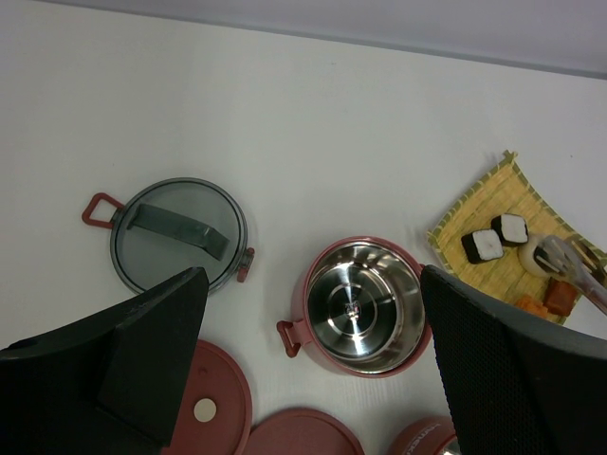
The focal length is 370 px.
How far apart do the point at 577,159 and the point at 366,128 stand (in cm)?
37.3

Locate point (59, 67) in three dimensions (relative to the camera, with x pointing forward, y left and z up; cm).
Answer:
(45.4, 30.9, 19.9)

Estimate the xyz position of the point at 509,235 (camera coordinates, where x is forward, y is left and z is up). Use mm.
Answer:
(492, -270, -10)

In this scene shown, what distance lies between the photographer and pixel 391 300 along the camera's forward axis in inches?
16.70

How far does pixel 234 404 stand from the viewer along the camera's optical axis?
0.367 metres

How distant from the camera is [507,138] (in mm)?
587

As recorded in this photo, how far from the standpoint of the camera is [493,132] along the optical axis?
0.585m

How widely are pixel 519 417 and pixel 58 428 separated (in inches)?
3.60

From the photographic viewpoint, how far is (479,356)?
9.6 centimetres

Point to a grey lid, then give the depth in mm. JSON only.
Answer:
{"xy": [175, 232], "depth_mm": 359}

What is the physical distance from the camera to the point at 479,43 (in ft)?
2.043

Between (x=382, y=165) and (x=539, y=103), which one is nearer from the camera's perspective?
(x=382, y=165)

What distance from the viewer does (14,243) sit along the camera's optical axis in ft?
1.240

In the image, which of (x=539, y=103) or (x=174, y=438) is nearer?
(x=174, y=438)

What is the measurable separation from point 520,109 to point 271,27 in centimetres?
43.0

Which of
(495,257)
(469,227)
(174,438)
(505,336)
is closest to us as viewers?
(505,336)

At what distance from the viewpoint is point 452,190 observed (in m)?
0.529

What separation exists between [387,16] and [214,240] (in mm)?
443
